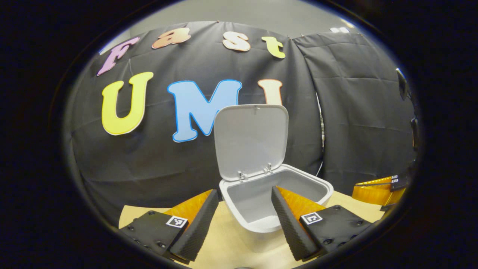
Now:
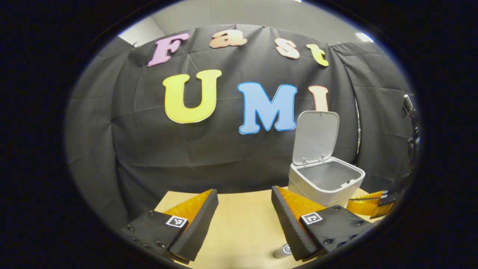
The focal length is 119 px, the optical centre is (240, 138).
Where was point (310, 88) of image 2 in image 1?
[259, 82]
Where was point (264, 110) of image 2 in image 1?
[200, 112]
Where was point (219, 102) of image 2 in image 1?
[150, 108]
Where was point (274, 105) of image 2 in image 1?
[212, 104]
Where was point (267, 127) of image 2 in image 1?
[206, 132]
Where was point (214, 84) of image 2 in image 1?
[144, 88]
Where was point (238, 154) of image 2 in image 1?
[176, 165]
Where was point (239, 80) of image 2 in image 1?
[172, 81]
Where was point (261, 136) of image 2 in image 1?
[203, 143]
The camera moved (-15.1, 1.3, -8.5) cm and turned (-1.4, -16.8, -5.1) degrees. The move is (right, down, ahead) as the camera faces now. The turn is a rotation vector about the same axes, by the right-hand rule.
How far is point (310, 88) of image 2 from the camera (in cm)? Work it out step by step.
Same point in image 1: (259, 82)
Lens distortion: too large to triangulate
Depth ≈ 62.2 cm
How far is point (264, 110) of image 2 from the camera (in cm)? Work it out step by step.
Same point in image 1: (200, 112)
Lens distortion: too large to triangulate
Depth ≈ 64.2 cm
